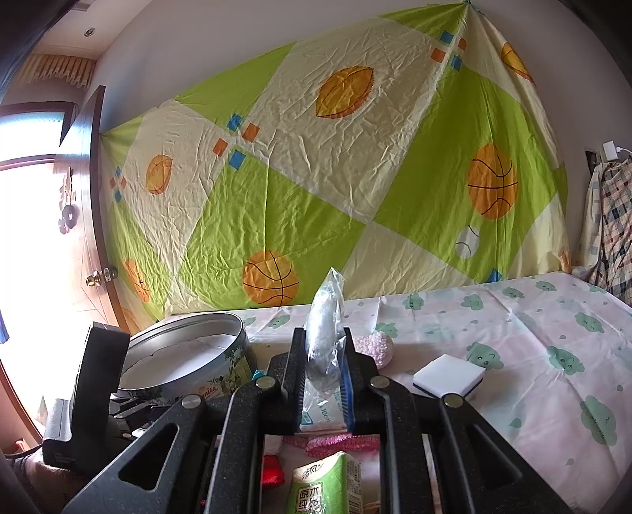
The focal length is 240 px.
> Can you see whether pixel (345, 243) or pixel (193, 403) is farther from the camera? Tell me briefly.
Farther: pixel (345, 243)
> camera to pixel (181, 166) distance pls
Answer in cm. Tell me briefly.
It's about 54.2 centimetres away.
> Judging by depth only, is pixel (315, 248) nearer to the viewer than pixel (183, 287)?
Yes.
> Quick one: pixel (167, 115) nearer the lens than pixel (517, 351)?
No.
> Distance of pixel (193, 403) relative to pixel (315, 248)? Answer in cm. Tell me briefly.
Straight line: 46.8 centimetres.
